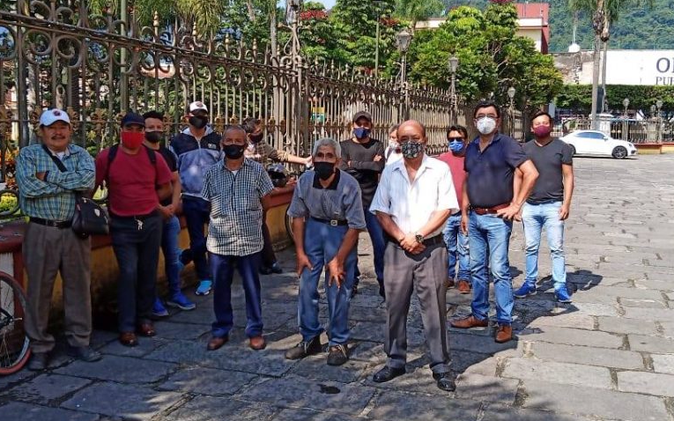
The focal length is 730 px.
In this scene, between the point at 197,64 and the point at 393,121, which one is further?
the point at 393,121

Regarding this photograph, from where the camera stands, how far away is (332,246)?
4.99m

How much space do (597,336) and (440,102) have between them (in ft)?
42.1

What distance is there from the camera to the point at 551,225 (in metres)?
6.72

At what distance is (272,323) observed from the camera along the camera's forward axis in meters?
5.98

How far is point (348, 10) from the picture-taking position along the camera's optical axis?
41.5 metres

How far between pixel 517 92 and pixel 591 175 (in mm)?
17183

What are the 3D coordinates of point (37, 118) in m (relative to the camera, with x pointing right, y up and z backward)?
(-2.23, 0.69, -5.45)

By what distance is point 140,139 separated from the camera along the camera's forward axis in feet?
17.7

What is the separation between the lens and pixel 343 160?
6.78 meters

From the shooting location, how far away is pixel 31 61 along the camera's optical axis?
212 inches

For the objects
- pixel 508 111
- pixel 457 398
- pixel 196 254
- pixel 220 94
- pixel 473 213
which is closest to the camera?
pixel 457 398

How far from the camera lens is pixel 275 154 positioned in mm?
8316

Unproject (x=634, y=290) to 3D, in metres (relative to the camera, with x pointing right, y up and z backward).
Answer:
(2.98, -0.80, -7.36)

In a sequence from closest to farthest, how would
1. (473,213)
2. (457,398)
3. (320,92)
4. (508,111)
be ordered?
(457,398)
(473,213)
(320,92)
(508,111)

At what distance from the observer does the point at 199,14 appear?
26053 mm

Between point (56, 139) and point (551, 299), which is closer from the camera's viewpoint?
point (56, 139)

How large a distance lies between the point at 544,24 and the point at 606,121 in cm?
2736

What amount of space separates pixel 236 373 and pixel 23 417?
1291mm

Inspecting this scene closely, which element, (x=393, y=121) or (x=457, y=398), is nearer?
(x=457, y=398)

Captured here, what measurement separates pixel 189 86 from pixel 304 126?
2736 mm

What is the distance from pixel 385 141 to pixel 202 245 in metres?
7.10

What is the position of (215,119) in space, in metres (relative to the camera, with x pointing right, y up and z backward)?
(-1.32, 0.99, -7.95)
